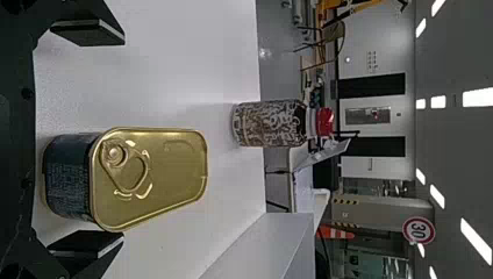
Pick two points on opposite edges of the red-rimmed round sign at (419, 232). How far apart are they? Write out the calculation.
True span ≈ 40.5 cm
Edge pixels: (419, 217), (419, 242)
Span in pixels = 242 − 217 = 25 px
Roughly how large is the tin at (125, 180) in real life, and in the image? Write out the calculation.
True span ≈ 10.7 cm
Edge pixels: (44, 180), (206, 180)
Span in pixels = 206 − 44 = 162 px
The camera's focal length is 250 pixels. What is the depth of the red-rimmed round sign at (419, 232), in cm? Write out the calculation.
Distance = focal length × true span ÷ span in pixels = 250 × 40.5 ÷ 25 = 405.0 cm
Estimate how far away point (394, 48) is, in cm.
695.3
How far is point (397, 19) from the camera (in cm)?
682.9
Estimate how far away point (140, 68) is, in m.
0.211
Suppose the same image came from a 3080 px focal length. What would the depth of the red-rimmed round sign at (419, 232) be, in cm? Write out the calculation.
Distance = focal length × true span ÷ span in pixels = 3080 × 40.5 ÷ 25 = 4989.6 cm
